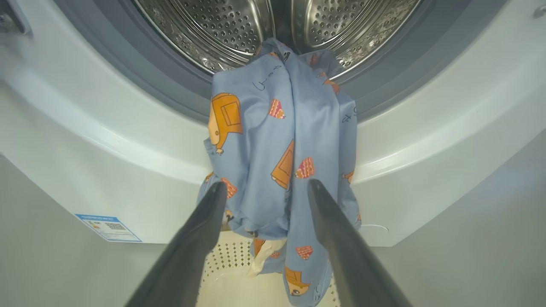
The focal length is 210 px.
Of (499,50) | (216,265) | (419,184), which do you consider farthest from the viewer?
(216,265)

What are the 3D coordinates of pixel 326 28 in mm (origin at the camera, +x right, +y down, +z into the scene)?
(122, -274, 460)

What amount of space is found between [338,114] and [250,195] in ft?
0.362

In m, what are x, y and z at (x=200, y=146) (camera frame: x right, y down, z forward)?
(-0.079, -0.005, 0.234)

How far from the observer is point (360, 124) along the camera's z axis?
0.214 metres

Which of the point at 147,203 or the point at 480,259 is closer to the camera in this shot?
the point at 147,203

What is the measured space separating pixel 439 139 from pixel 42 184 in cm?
47.3

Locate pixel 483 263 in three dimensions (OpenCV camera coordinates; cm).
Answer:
(47.7, 25.2, 44.4)

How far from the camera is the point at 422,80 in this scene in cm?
17.6

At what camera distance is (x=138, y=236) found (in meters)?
0.380

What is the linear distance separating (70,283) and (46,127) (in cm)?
36.2

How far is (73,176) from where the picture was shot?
0.795 feet

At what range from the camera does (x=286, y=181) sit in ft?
0.612

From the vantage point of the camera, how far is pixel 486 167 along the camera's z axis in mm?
241

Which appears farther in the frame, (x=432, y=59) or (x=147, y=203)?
(x=147, y=203)

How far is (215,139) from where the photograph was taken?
0.183 metres

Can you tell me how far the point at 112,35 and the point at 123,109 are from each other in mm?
64

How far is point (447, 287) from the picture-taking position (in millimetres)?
408

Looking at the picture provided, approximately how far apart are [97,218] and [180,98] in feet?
0.914

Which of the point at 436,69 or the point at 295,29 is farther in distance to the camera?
the point at 295,29

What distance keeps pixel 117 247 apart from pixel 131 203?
0.214 m

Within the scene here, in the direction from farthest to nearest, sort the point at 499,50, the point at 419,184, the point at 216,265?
the point at 216,265
the point at 419,184
the point at 499,50

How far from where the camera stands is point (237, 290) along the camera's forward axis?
0.383 m
